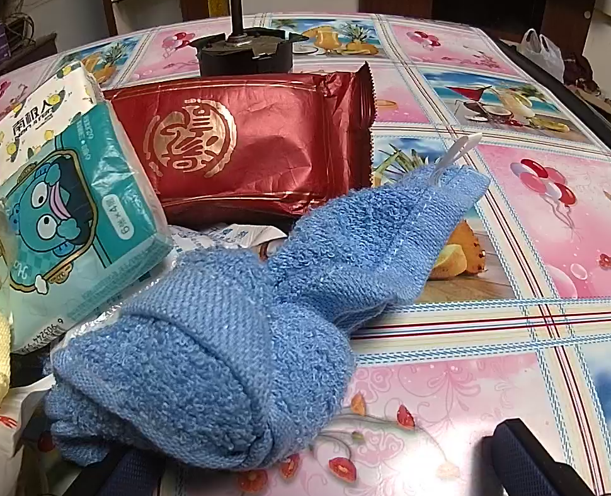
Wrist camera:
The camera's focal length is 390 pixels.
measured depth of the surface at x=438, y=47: 15.2 in
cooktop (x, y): Not in this picture
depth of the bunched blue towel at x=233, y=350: 2.9 in
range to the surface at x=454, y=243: 6.3 in
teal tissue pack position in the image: x=75, y=218
